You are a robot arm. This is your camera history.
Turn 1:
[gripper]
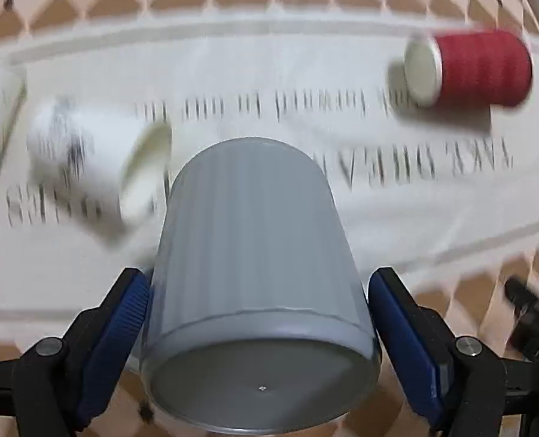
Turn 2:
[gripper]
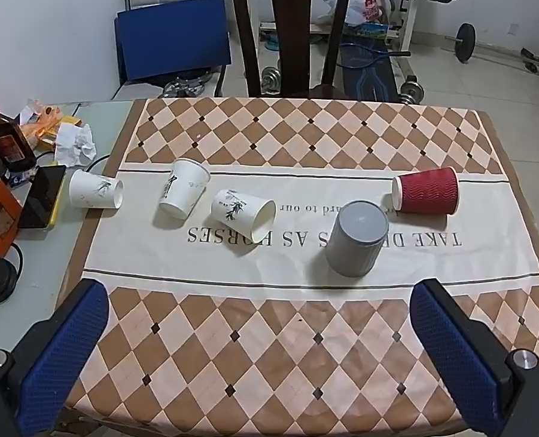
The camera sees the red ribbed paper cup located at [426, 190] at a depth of fifty-six centimetres.
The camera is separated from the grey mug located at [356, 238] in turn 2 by forty-eight centimetres.
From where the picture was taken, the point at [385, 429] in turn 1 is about twenty-seven centimetres away.
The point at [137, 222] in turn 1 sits twenty-six centimetres from the camera.
